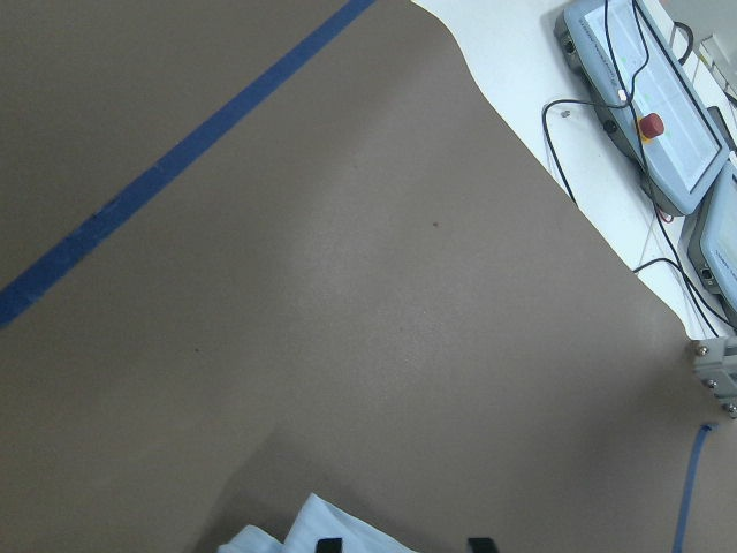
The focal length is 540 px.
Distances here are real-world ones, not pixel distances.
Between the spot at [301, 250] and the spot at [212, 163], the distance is 5.7 centimetres.
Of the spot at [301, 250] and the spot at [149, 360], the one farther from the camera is the spot at [301, 250].
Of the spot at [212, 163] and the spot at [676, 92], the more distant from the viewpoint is the spot at [676, 92].
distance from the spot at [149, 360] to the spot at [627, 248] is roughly 57.1 centimetres
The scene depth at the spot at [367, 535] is 22.7 centimetres.
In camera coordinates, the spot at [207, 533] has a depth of 20.6 centimetres.
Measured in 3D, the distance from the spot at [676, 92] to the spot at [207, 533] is 80.3 centimetres.
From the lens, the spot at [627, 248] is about 62.4 centimetres away.
